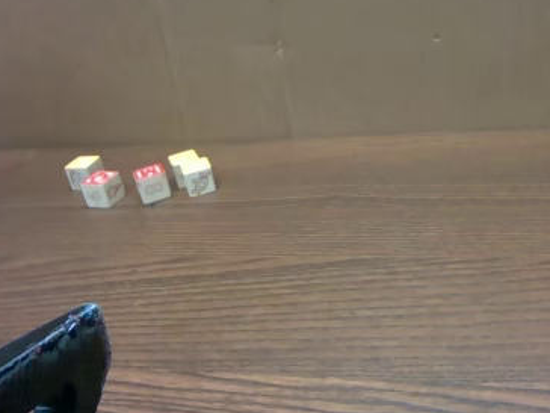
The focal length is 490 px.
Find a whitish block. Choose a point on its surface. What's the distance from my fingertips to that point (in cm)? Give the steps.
Where the fingertips would meet: pixel (340, 332), depth ≈ 9.5 cm
Whitish block: pixel (85, 167), depth ≈ 55.6 cm
Forward = object depth - fingertip depth = 55.6 - 9.5 = 46.1 cm
Right of the fingertips ≈ -29.2 cm
Down from the fingertips ≈ -1.8 cm
Straight-line distance = √(forward² + right² + down²) = √(46.1² + (-29.2)² + (-1.8)²) = 54.6 cm
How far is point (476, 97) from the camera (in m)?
0.590
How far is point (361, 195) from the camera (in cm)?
50.0
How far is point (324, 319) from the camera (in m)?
0.351
